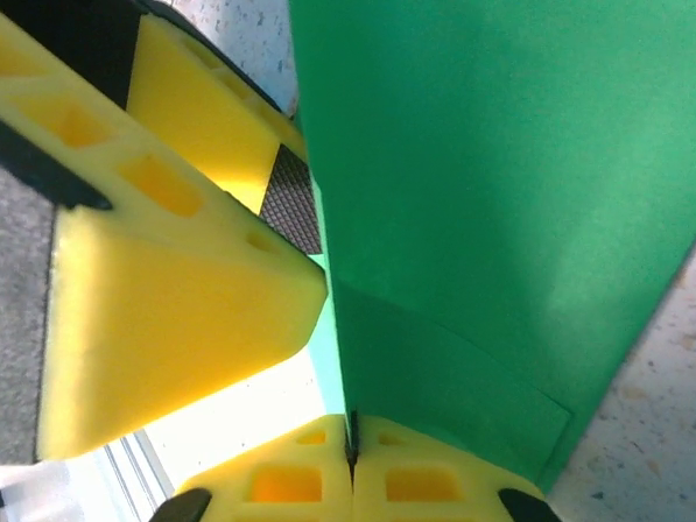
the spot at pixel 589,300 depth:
7 cm.
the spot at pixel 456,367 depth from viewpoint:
9 cm.
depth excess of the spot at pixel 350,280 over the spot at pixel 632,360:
3 cm.
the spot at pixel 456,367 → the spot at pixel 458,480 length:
3 cm.
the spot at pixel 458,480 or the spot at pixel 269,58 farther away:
The spot at pixel 269,58.
